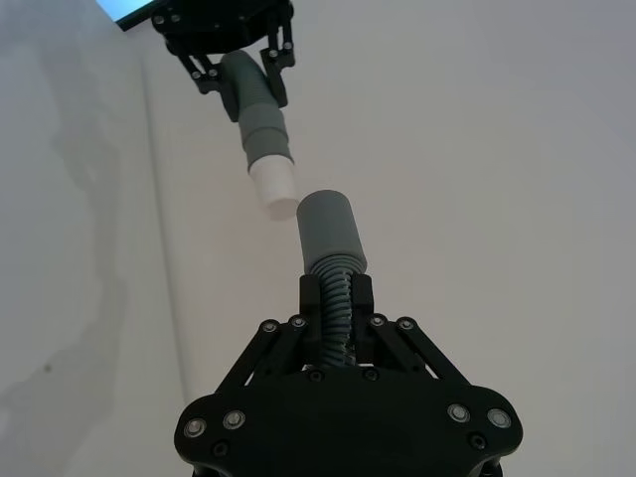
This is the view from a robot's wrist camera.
camera depth of the spot at pixel x=552, y=193:
18.3 inches
Euclidean distance the spot at pixel x=411, y=129 to the spot at pixel x=144, y=37:
17.5 inches
depth of the spot at pixel x=411, y=129:
20.2 inches
estimated depth of the spot at pixel x=374, y=203:
20.0 inches
